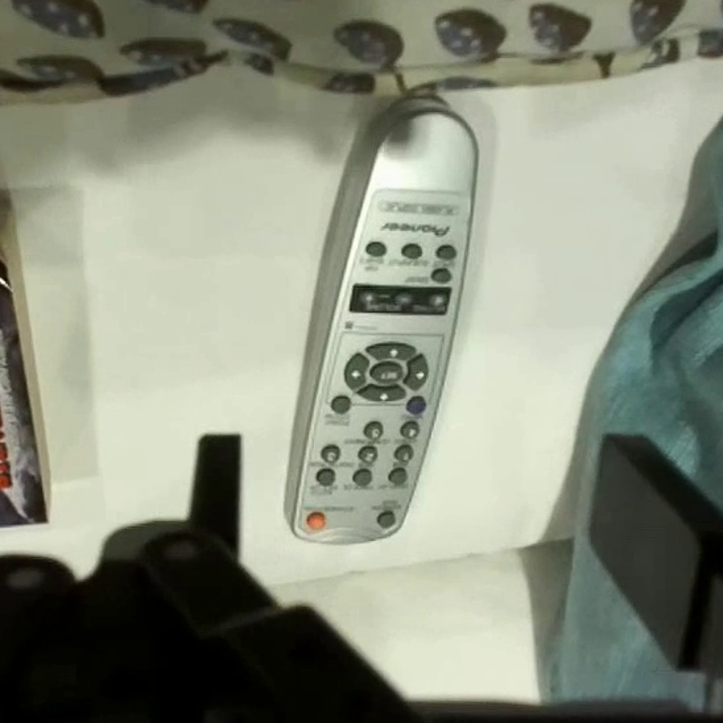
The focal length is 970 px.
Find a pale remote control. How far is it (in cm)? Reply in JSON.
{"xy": [393, 264], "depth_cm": 31.7}
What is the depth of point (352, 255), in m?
0.313
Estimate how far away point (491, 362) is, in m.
0.360
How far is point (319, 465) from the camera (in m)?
0.352
